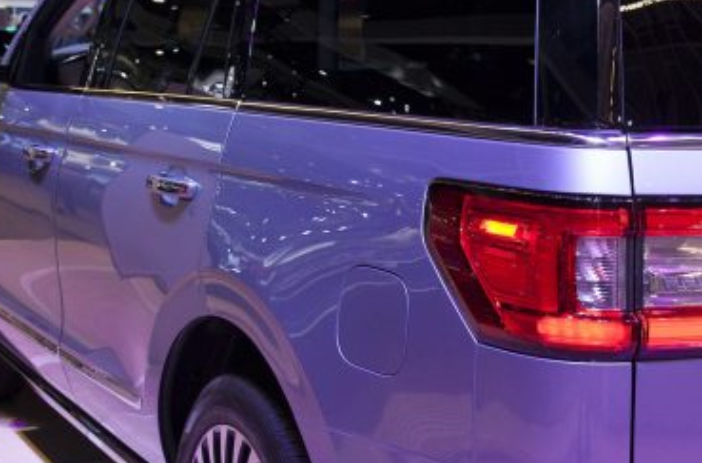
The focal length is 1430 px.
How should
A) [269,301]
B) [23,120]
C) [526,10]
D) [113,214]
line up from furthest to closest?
[23,120], [113,214], [269,301], [526,10]

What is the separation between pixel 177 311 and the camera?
121 inches

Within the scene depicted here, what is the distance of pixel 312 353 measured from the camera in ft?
8.09

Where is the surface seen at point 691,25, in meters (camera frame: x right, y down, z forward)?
(0.51, -0.31, 2.14)

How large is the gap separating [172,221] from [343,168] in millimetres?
738

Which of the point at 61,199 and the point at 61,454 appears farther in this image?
the point at 61,454

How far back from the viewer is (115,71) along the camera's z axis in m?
3.76

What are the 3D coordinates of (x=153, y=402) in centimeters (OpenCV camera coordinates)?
(-45, 39, 330)

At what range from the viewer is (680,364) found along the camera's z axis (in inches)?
77.7

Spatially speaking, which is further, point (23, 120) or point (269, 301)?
point (23, 120)

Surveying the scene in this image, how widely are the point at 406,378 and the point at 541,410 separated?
0.97ft

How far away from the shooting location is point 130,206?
3378 millimetres

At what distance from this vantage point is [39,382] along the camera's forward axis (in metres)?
4.43

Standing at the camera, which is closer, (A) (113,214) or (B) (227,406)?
(B) (227,406)

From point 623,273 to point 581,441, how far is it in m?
0.24

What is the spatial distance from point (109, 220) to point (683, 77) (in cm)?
178

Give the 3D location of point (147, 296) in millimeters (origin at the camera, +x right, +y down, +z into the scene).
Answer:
(-456, 147, 3260)

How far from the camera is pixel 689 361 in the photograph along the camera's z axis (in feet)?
6.49

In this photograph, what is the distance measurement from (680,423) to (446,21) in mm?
800

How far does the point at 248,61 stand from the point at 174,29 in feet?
1.64

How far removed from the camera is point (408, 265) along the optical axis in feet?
7.31

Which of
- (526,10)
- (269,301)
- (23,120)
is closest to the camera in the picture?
(526,10)

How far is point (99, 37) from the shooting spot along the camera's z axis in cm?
395
